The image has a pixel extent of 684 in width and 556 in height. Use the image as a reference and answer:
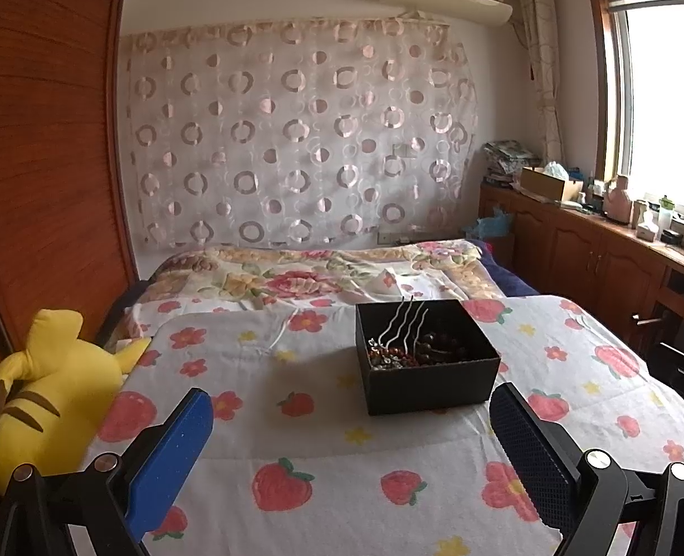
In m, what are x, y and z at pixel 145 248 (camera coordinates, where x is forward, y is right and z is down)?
(2.048, -1.331, -0.209)

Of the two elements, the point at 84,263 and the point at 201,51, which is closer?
the point at 84,263

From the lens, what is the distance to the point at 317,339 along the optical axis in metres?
0.43

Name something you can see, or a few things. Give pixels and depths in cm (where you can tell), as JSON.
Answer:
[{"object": "wooden cabinet", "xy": [604, 252], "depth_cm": 122.2}, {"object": "bed", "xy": [353, 498], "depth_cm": 22.3}, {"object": "circle-patterned curtain", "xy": [297, 136], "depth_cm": 195.9}, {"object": "black open box", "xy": [425, 358]}, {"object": "yellow plush toy", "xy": [47, 403]}, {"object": "wooden wardrobe", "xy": [19, 164]}]

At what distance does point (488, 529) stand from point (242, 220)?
213.2 cm

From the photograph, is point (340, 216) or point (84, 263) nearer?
point (84, 263)

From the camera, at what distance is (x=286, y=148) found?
1975 mm

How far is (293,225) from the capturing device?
2.17 metres

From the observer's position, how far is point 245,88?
70.39 inches

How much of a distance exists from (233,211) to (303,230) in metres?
0.47

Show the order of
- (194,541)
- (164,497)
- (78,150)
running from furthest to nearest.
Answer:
1. (78,150)
2. (194,541)
3. (164,497)

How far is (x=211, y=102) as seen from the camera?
1783 millimetres

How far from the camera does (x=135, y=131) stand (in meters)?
1.75

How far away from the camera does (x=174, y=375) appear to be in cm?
35.9

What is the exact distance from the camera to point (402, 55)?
182.1 centimetres

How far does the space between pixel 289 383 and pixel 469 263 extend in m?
1.16

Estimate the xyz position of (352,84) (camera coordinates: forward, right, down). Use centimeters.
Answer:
(187.1, 5.8, -119.3)

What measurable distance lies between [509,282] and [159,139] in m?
2.08
